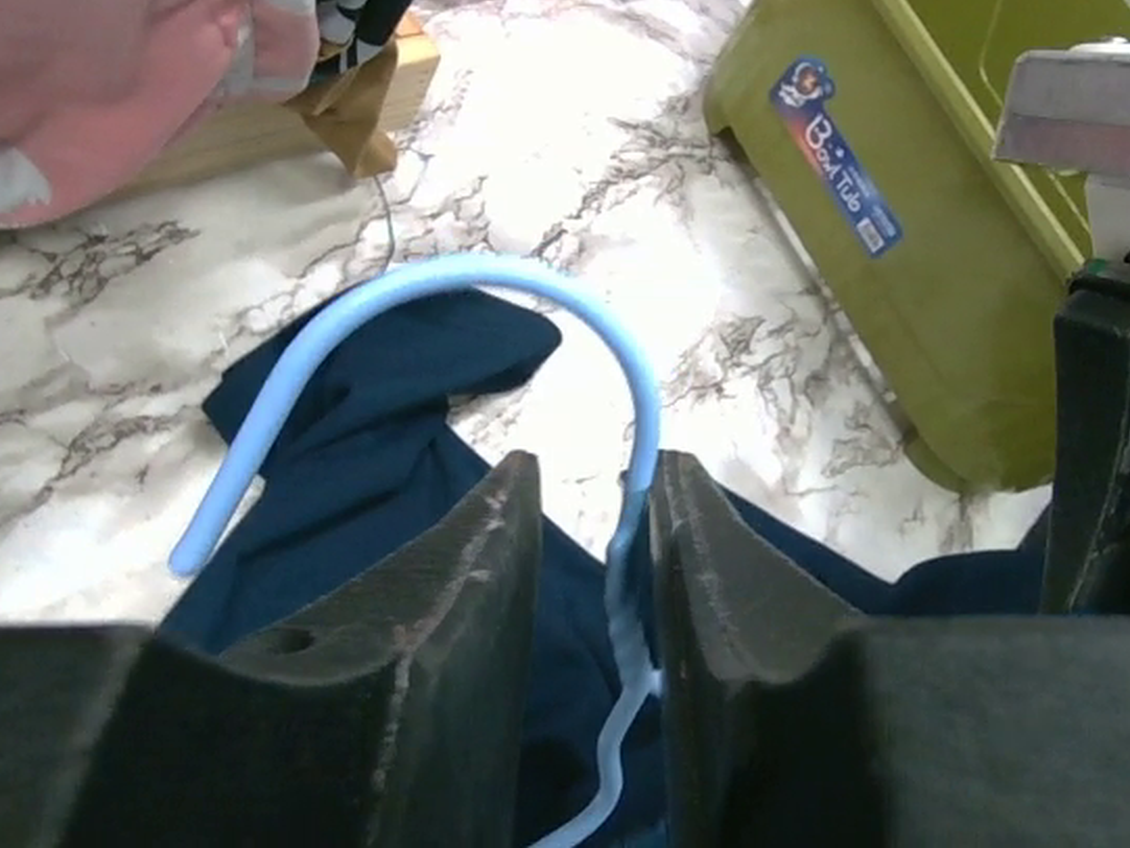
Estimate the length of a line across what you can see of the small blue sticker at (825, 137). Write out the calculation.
Real span ≈ 11.9 cm
Opposite edges: (790, 68), (883, 253)
Span in the image = √((883 − 790)² + (253 − 68)²) = 207 px
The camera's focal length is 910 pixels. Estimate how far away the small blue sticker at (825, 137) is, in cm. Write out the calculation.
Distance from the camera = focal length × real span ÷ span in the image = 910 × 11.9 ÷ 207 = 52.3 cm
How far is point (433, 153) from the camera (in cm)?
48.0
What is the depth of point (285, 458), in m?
0.339
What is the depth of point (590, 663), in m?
0.370
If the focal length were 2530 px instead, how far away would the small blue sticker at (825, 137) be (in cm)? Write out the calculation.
Distance from the camera = focal length × real span ÷ span in the image = 2530 × 11.9 ÷ 207 = 145.4 cm
